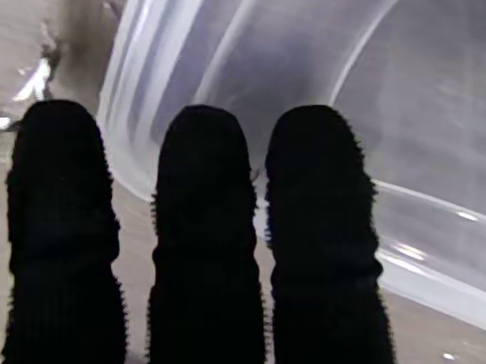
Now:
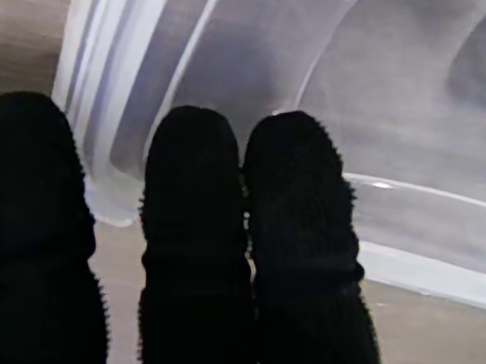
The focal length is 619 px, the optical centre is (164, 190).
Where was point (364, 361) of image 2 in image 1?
on the gripper
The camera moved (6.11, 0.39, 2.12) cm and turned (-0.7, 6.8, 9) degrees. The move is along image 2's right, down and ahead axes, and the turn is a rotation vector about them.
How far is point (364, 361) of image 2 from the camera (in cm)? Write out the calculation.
Same point in image 1: it moves with the camera, so can't triangulate
Estimated depth ≈ 10.2 cm
